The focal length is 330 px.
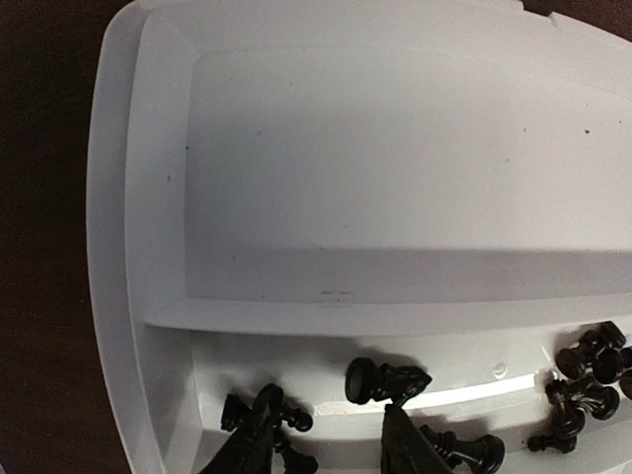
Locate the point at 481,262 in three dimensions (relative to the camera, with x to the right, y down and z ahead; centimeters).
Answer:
(6.0, 0.5, 11.8)

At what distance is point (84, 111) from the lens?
11.8 centimetres

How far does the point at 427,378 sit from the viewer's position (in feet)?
0.388

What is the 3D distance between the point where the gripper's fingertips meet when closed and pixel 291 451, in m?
0.044

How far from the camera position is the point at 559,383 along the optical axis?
0.117 meters

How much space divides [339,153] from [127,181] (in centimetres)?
7.1

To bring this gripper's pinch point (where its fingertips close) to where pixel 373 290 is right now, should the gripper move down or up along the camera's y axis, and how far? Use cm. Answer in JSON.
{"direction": "up", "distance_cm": 3.8}

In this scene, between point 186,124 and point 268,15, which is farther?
point 186,124

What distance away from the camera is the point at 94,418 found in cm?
13.4

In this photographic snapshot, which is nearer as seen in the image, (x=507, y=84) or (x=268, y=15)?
(x=268, y=15)

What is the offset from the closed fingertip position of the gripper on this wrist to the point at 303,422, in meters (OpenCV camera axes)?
(-0.010, 0.016, 0.028)

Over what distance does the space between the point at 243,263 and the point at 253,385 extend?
0.165ft

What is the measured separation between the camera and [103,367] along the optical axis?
8.7cm

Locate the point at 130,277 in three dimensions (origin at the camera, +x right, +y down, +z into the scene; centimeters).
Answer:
(-5.7, 0.8, 8.6)

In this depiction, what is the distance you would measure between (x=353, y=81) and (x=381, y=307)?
3.33 inches

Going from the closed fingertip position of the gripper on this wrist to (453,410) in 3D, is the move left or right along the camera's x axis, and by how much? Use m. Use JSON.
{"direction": "right", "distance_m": 0.054}

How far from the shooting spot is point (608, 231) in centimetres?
11.5

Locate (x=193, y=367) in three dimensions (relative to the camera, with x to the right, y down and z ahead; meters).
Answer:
(-0.055, 0.049, 0.125)

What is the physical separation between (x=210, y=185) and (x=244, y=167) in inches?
0.57

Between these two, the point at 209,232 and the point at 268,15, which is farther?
the point at 209,232

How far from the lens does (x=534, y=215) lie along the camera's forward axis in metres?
0.115

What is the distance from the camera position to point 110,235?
83 millimetres

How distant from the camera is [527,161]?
113 millimetres

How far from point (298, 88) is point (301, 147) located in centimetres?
2.3

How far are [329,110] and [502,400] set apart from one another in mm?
141
